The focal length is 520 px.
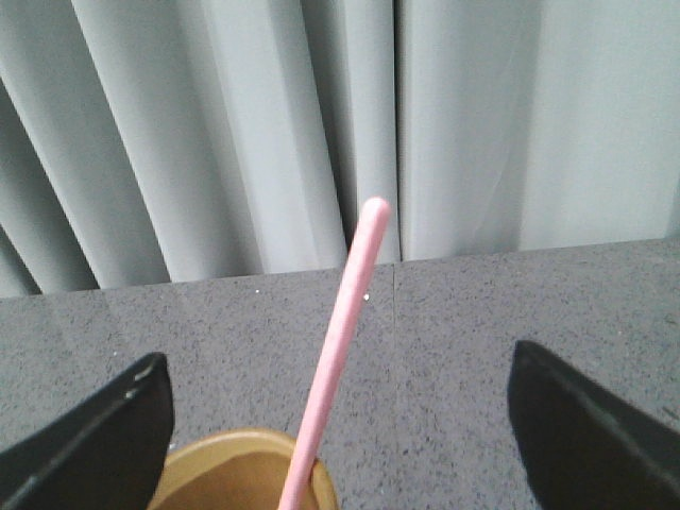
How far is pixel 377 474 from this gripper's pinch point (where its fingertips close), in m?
0.23

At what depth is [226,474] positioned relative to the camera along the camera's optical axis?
7.94 inches

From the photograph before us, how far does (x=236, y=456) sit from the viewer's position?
0.20 m

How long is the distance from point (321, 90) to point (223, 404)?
280 millimetres

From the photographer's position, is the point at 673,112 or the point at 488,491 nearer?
the point at 488,491

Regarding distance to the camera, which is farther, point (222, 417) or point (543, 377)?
point (222, 417)

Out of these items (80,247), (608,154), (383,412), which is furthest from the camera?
(80,247)

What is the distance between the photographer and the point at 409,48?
0.42 m

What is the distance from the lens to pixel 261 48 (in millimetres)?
428

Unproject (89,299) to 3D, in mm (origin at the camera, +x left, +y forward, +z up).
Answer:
(258, 551, -59)

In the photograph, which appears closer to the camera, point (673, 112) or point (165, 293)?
point (673, 112)

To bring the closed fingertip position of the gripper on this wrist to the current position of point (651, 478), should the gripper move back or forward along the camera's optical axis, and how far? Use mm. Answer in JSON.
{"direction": "back", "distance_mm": 49}

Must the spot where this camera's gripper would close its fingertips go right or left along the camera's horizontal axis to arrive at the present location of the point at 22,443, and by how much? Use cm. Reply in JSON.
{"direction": "left", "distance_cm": 5.0}

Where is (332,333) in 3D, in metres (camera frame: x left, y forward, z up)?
(0.002, 0.176, -0.030)

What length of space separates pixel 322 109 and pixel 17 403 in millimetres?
357

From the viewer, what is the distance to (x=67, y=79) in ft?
1.55

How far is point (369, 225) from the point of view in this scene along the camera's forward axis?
0.17 meters

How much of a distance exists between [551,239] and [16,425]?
50.2 cm

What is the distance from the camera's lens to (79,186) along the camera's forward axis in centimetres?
51.2

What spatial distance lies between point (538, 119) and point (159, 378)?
17.65 inches

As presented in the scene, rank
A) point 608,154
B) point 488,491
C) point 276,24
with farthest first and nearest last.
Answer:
point 608,154 → point 276,24 → point 488,491

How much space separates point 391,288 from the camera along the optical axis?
484mm

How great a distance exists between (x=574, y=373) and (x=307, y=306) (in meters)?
0.39

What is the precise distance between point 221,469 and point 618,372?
287mm

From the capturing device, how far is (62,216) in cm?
55.5

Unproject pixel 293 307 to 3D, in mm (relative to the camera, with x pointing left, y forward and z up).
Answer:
(40, 482, -60)

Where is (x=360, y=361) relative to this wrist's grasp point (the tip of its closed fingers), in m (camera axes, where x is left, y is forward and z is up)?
(-0.016, 0.291, -0.061)
